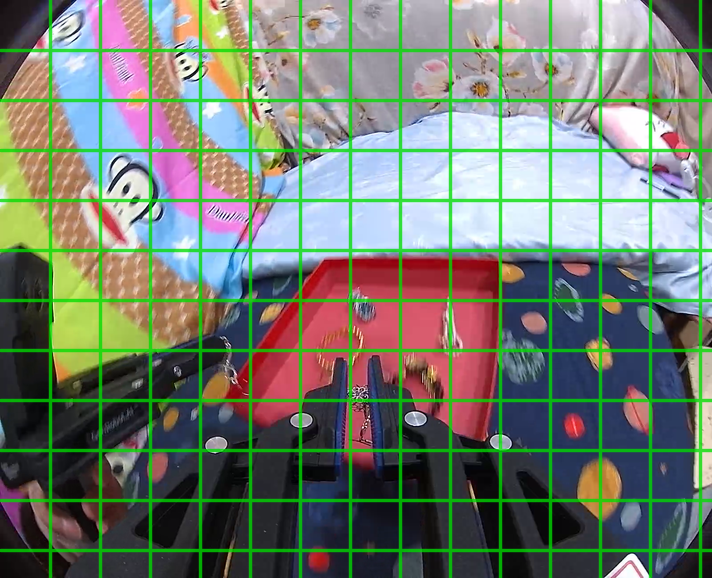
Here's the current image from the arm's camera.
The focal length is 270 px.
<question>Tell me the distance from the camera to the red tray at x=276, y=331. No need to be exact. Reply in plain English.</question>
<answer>The range from the camera to the red tray at x=276, y=331 is 31 cm.</answer>
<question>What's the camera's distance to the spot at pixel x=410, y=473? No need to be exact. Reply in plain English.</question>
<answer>Looking through the camera, the spot at pixel x=410, y=473 is about 6 cm away.</answer>
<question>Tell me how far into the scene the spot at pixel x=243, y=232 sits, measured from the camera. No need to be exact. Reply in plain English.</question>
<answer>Looking through the camera, the spot at pixel x=243, y=232 is about 54 cm away.</answer>
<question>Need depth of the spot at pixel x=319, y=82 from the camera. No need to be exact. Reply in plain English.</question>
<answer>The spot at pixel x=319, y=82 is at a depth of 82 cm.</answer>
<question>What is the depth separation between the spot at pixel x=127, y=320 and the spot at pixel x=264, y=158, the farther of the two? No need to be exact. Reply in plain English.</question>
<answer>Compared with the spot at pixel x=127, y=320, the spot at pixel x=264, y=158 is farther from the lens by 50 cm.</answer>
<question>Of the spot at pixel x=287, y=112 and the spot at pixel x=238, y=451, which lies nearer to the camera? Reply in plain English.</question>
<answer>Out of the spot at pixel x=287, y=112 and the spot at pixel x=238, y=451, closest to the camera is the spot at pixel x=238, y=451.</answer>
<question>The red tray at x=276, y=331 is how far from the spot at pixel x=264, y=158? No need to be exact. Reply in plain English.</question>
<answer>The segment joining the spot at pixel x=264, y=158 and the red tray at x=276, y=331 has a length of 78 cm.</answer>
